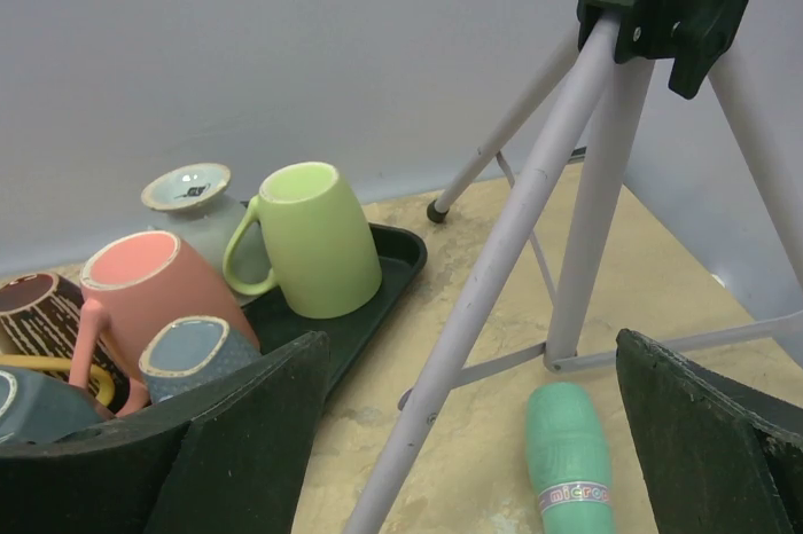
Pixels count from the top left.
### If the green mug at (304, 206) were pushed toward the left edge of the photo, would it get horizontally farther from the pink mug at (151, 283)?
No.

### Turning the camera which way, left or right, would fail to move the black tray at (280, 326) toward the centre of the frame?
Right.

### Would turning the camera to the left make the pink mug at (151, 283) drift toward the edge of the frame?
No.

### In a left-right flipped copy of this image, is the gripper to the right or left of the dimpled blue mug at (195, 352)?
Left.

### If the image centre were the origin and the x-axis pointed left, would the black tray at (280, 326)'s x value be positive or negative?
Positive.

